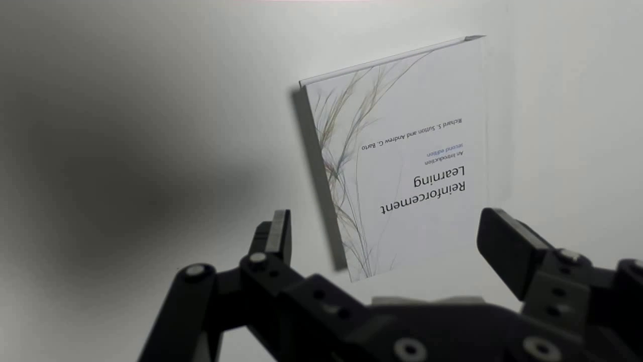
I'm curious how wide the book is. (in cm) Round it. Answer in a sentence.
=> It's about 18 cm across.
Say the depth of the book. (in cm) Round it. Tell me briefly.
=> Estimated at 34 cm.
